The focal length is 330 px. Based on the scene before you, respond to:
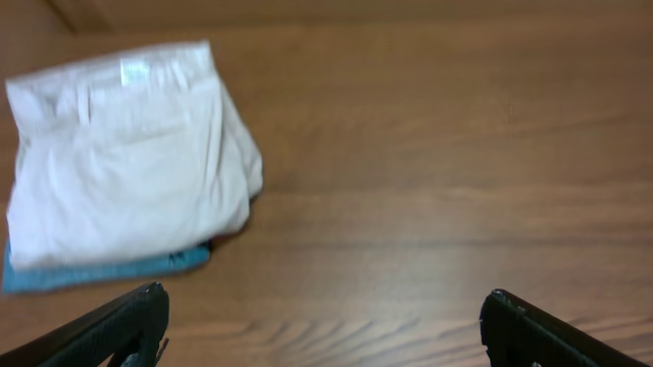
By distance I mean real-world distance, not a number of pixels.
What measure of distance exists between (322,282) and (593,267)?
0.314 metres

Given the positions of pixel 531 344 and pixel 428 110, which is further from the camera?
pixel 428 110

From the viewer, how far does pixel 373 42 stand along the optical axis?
0.599m

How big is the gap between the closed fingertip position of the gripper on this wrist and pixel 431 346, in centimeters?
30.5

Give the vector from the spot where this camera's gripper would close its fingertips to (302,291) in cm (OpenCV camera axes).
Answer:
(-2.8, 8.8, 28.5)

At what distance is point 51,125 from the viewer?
408mm

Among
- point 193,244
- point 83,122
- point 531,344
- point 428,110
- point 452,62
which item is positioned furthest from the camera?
point 452,62

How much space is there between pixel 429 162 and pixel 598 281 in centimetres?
23.6

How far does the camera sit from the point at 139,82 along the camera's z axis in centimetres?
45.1

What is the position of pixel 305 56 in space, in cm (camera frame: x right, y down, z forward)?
(-3.9, -22.7, 58.6)

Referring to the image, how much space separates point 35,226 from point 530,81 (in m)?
0.694

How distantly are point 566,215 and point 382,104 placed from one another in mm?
292

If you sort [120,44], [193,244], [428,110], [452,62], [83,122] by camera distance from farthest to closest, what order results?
1. [120,44]
2. [452,62]
3. [428,110]
4. [83,122]
5. [193,244]

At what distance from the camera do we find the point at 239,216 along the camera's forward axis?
1.273ft

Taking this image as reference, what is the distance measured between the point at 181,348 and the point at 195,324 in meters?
0.026

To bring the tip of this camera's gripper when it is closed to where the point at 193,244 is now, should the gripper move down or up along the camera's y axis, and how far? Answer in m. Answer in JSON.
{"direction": "down", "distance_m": 0.032}

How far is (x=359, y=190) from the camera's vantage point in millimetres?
445

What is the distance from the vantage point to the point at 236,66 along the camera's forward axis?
22.88 inches

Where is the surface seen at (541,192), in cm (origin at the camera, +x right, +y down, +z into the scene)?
(28.1, 1.0, 43.2)

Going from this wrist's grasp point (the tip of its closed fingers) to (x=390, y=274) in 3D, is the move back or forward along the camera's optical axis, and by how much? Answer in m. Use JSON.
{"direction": "forward", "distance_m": 0.290}

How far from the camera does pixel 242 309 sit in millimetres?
373

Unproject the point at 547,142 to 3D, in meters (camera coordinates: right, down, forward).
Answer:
(0.316, -0.061, 0.473)

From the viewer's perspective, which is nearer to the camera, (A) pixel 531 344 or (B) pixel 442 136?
(A) pixel 531 344

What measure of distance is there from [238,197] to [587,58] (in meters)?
0.614

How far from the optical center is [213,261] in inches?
15.82

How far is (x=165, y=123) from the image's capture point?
0.413 metres

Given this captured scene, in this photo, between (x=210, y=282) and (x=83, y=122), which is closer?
(x=210, y=282)
